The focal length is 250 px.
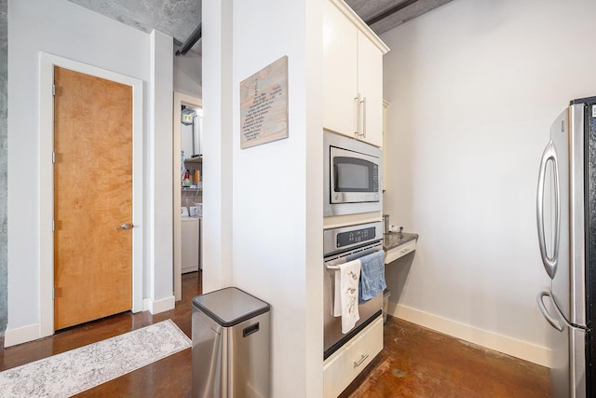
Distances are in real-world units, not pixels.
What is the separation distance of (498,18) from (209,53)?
2401 millimetres

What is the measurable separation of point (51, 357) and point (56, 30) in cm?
285

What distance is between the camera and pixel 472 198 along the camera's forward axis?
223 centimetres

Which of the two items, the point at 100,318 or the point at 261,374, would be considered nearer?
the point at 261,374

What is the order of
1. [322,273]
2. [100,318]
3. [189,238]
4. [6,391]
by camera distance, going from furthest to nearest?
[189,238] > [100,318] > [6,391] > [322,273]

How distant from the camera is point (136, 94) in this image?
273cm

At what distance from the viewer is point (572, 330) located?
45.6 inches

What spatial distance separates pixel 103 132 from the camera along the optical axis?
254 centimetres

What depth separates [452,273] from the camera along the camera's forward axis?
2.34 meters

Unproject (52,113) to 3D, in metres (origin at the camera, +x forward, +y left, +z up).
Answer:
(2.26, 2.24, 0.78)

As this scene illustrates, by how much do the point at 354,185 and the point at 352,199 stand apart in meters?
0.10

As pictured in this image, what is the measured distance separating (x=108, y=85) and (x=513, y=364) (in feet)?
14.6

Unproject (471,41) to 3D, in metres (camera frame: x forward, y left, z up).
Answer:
(2.22, -1.56, 1.41)

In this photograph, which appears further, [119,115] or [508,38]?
[119,115]

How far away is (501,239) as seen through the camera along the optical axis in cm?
210

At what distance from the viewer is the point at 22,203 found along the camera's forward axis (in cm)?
216

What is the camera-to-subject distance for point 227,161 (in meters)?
1.75

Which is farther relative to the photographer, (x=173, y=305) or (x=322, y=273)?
(x=173, y=305)

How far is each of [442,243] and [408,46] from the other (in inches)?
81.0

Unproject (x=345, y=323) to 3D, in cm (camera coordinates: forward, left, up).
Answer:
(143, -28, -72)

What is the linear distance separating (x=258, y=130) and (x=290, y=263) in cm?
83

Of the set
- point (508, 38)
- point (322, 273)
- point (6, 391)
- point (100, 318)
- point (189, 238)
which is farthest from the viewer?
point (189, 238)

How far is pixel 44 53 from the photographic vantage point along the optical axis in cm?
221
